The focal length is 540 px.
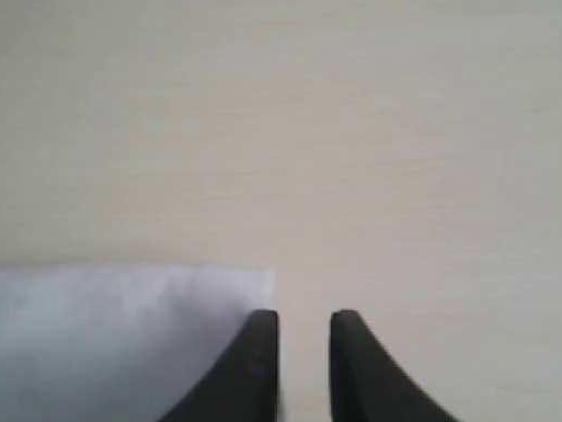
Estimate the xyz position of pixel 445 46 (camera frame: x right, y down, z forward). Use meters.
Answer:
(0.063, -0.063, 0.204)

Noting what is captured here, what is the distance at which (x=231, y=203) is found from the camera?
195 millimetres

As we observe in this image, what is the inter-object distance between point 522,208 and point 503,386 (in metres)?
0.06

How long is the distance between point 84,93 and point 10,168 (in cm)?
4.1

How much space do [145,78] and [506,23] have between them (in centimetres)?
14.4

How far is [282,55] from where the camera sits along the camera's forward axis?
216 mm

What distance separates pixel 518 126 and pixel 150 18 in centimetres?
15.7

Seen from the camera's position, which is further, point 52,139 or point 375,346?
point 52,139

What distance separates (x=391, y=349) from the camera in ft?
0.55

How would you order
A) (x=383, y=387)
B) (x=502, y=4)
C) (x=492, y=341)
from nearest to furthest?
1. (x=383, y=387)
2. (x=492, y=341)
3. (x=502, y=4)

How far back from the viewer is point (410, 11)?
0.698 feet

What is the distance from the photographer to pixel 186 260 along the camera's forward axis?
0.19 meters

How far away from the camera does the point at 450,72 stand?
0.655 feet

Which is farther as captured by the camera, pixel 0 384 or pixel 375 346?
pixel 0 384

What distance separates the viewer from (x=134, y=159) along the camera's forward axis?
8.23 inches

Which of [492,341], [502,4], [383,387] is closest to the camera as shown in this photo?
[383,387]

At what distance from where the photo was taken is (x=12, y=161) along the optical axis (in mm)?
218

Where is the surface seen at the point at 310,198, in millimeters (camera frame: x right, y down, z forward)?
(11, -4, 191)

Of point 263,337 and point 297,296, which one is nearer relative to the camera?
point 263,337

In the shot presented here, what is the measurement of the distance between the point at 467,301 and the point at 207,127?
0.11 meters

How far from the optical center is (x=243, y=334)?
10.3cm

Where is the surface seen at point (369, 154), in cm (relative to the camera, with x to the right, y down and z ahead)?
(3.2, -2.1, 19.3)

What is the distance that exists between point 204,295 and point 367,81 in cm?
10.0
